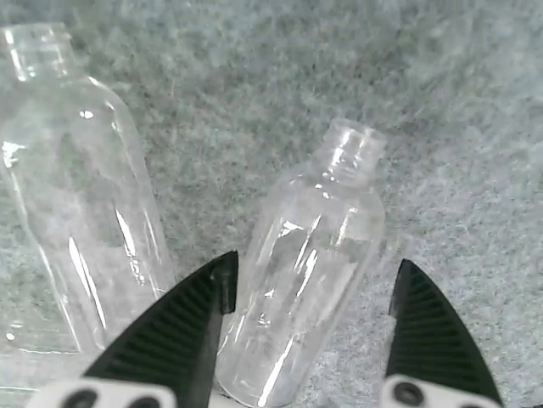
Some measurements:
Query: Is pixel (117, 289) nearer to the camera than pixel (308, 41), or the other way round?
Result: pixel (308, 41)
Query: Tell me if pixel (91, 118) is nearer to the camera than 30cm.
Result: yes
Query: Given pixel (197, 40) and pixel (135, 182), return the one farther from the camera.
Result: pixel (135, 182)
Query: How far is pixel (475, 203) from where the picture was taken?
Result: 15.0cm
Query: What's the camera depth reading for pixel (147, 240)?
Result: 16.7cm
